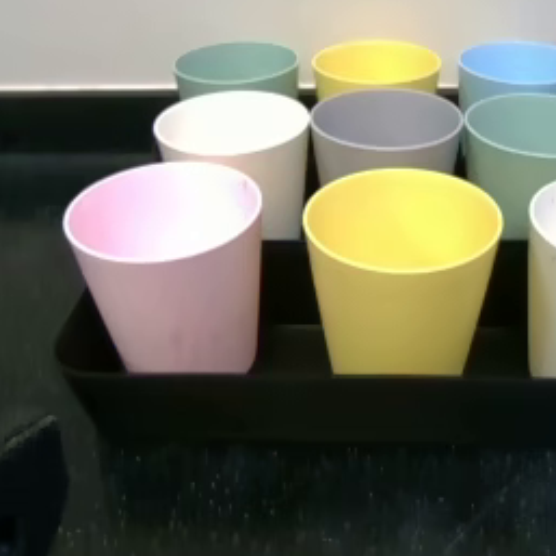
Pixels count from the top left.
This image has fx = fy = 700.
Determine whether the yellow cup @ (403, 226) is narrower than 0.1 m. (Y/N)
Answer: Y
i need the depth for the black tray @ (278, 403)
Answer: 28 cm
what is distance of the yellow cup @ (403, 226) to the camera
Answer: 31 cm
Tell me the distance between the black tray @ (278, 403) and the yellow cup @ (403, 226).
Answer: 9 cm
